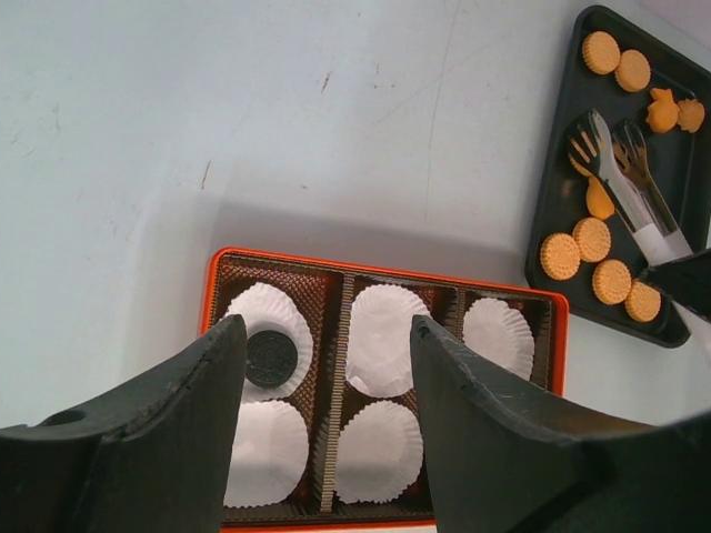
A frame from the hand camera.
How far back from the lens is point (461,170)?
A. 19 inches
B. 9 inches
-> A
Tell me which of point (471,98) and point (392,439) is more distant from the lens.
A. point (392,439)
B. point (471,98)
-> B
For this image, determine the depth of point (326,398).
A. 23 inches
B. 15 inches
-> B
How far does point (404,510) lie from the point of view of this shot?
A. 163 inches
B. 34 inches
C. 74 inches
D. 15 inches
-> D
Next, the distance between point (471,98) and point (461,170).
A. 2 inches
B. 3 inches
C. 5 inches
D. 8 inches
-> B
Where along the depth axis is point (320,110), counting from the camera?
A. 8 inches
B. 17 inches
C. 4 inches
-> B
